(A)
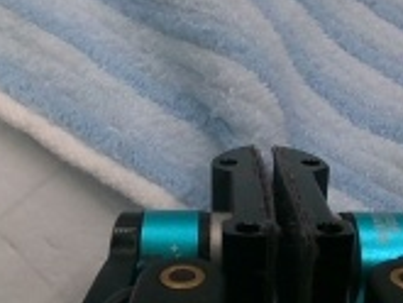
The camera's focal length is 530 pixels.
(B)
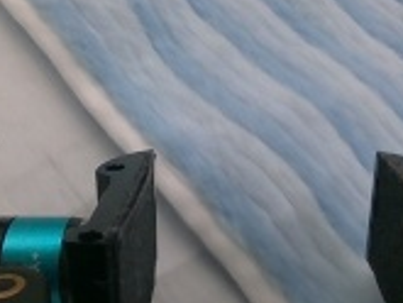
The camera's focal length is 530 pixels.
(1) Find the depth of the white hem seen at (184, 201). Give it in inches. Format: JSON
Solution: {"value_in": 4.7}
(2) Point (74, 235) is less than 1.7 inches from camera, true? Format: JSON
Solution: {"value": false}
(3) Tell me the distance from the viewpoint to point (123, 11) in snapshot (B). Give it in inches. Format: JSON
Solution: {"value_in": 6.0}
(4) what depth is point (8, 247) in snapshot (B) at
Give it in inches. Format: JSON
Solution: {"value_in": 3.0}
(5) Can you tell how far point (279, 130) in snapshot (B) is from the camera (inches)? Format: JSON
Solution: {"value_in": 5.2}
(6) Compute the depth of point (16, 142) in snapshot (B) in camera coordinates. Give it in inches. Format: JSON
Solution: {"value_in": 4.9}
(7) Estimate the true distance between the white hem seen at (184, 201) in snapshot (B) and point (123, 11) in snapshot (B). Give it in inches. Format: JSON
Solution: {"value_in": 2.5}
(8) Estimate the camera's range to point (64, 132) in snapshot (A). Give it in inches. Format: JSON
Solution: {"value_in": 4.8}
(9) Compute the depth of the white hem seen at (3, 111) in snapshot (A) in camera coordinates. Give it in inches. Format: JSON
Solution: {"value_in": 4.9}
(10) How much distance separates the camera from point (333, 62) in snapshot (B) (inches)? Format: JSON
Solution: {"value_in": 5.8}
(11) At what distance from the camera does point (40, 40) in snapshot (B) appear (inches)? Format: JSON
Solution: {"value_in": 5.6}
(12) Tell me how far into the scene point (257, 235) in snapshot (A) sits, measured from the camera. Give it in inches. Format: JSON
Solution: {"value_in": 2.9}
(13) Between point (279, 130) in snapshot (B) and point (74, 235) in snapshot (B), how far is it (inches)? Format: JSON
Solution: {"value_in": 2.9}
